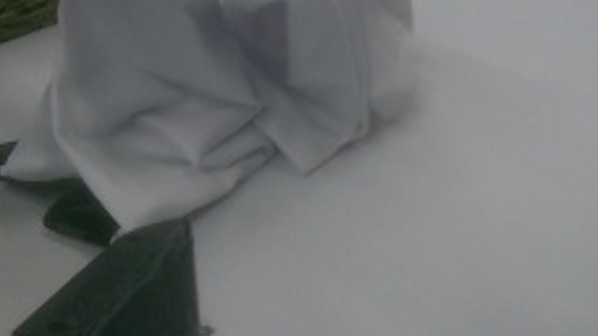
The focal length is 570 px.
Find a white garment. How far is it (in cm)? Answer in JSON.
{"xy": [234, 1], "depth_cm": 22.9}
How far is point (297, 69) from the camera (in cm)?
24.1
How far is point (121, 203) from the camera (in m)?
0.226
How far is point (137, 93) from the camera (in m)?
0.234
